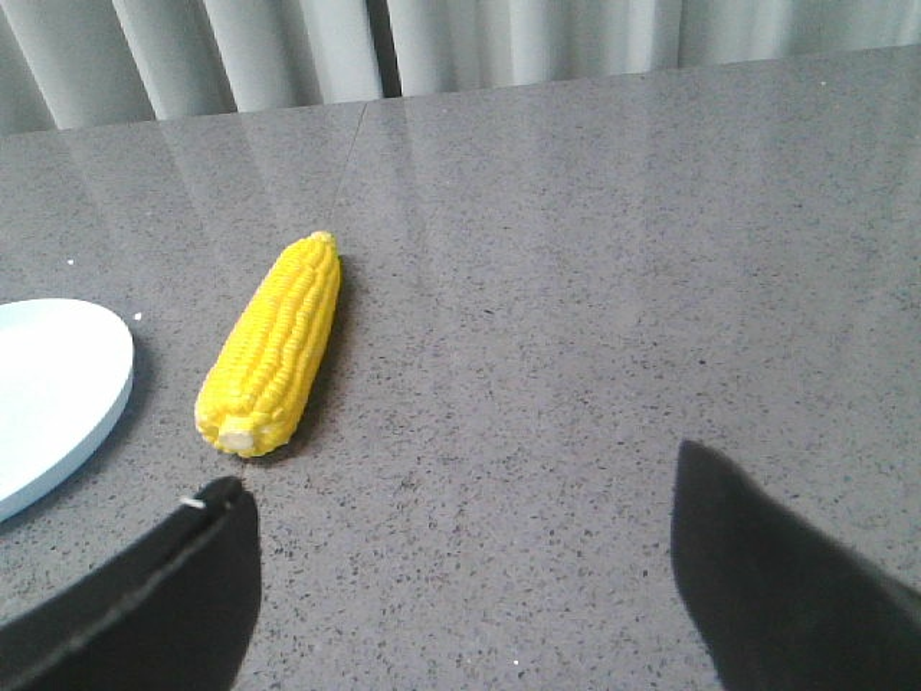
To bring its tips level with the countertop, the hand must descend 16.8cm.
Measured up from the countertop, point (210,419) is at 3.4cm.
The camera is 26.7cm above the countertop.
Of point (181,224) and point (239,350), point (239,350) is higher.
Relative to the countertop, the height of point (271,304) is 4.6cm.
